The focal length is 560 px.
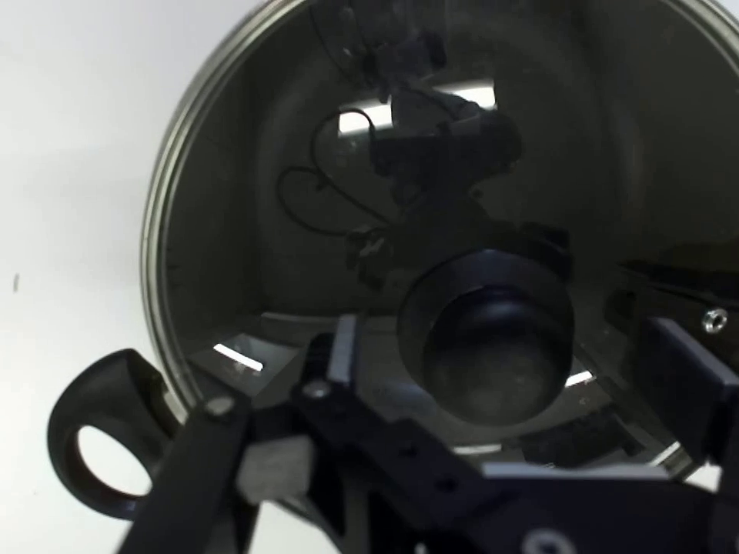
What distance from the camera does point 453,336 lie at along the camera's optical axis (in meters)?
0.168

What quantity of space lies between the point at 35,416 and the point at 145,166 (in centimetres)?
19.6

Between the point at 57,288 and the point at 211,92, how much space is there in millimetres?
212

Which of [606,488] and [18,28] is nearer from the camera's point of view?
[606,488]

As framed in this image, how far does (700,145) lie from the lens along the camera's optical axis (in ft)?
0.735

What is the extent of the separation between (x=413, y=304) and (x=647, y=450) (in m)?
0.141

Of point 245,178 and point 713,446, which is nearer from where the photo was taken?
point 713,446

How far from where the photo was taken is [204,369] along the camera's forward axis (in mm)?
262

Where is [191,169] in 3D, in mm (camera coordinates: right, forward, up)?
(-68, 219, 41)

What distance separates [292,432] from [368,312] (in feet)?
0.736

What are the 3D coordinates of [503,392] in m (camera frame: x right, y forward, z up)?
(0.040, 0.167, -0.035)

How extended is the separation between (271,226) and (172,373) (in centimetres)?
10.0

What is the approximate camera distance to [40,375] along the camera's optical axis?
372 mm

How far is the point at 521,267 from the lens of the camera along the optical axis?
7.03 inches

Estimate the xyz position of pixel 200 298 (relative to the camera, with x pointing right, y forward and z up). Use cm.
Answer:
(-7.8, 26.7, -1.0)

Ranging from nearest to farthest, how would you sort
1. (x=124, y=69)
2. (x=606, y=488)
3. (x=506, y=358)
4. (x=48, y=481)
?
1. (x=606, y=488)
2. (x=506, y=358)
3. (x=124, y=69)
4. (x=48, y=481)

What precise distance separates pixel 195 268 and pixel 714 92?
0.726ft

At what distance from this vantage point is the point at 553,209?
31.1 centimetres

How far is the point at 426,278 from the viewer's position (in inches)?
7.28

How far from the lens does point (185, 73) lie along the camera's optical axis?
29.4cm

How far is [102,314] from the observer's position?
35.3 centimetres

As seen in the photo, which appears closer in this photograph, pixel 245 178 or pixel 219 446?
pixel 219 446

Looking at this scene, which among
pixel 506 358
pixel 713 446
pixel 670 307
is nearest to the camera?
pixel 713 446
